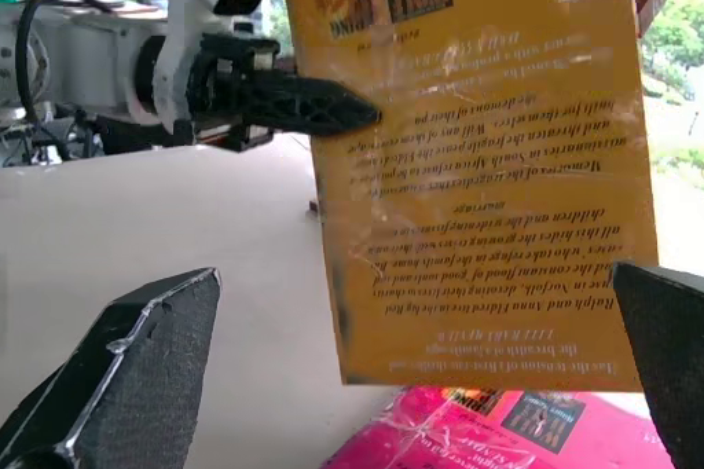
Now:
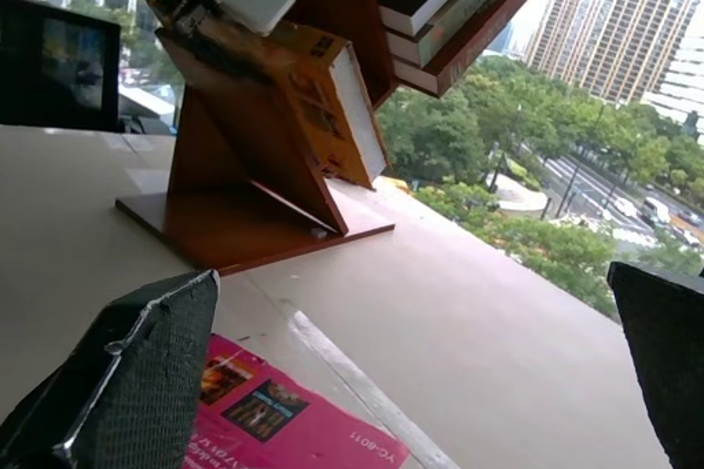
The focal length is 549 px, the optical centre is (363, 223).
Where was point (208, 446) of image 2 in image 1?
[503, 462]
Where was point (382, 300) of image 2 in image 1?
hidden
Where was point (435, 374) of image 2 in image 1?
hidden
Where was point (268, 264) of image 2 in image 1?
hidden
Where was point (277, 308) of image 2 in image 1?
hidden
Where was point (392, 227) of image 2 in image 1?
hidden
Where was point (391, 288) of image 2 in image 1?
hidden
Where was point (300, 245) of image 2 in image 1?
hidden
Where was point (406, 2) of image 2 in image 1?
out of view
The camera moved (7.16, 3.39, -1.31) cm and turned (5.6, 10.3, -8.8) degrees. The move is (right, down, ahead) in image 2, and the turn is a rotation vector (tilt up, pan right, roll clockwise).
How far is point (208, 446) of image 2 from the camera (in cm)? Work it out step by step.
In image 1: (503, 462)
Lens distortion: small
With the camera's turn undone = (503, 462) rotated by (-5.6, -10.3, 8.8) degrees = (363, 534)
Disparity in x = 363 - 208 = 155 px
Pixels from centre = 363 - 363 = 0 px
Depth = (focal length * move right - pixels from centre * move ahead) / disparity = (549 * 7.16 - 0 * (-1.31)) / 155 = (3930.84 - 0) / 155 = 3930.84 / 155 = 25.4 cm
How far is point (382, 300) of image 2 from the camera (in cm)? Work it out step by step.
In image 1: hidden, so can't triangulate
Estimated depth: about 48.3 cm
